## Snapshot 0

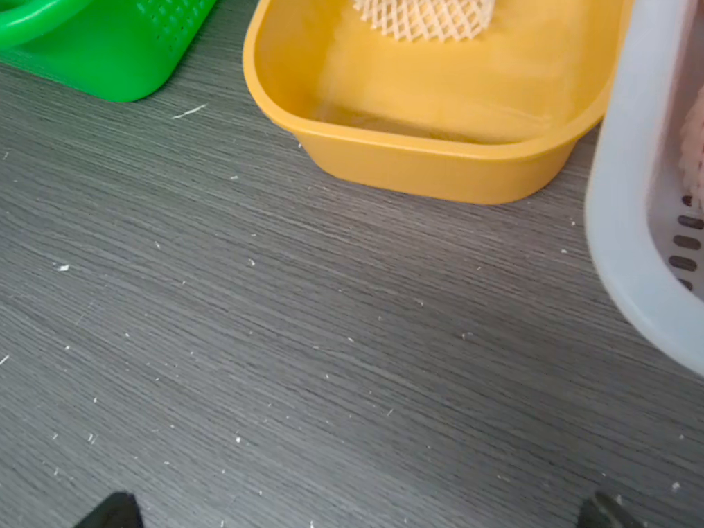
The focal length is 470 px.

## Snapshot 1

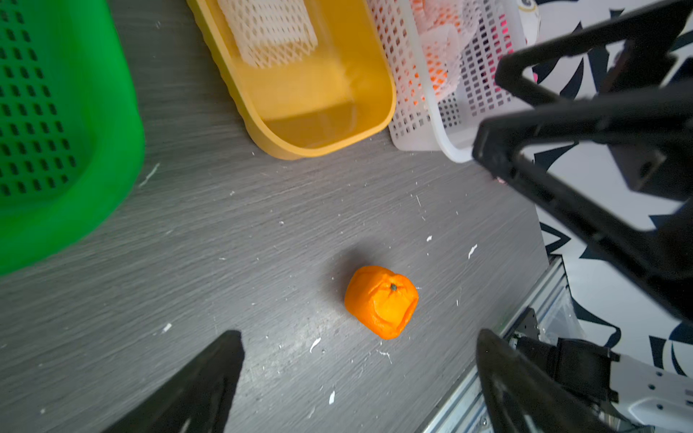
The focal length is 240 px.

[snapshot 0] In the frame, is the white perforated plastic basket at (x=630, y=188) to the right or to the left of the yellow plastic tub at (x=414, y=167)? right
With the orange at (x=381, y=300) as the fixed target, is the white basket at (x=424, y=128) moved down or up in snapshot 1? down
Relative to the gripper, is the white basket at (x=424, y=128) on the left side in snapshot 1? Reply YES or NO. NO
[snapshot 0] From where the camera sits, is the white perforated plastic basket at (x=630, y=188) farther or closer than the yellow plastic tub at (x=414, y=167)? closer
